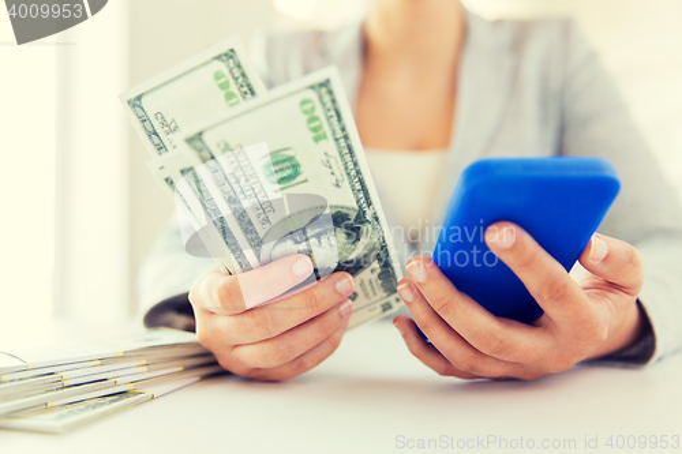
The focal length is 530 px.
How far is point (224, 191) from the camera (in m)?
0.273
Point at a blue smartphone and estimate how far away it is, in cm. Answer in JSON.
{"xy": [529, 206], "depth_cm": 22.6}
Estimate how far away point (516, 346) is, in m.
0.259
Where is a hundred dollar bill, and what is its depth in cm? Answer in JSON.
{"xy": [303, 186], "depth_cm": 27.9}
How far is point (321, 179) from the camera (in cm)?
28.2
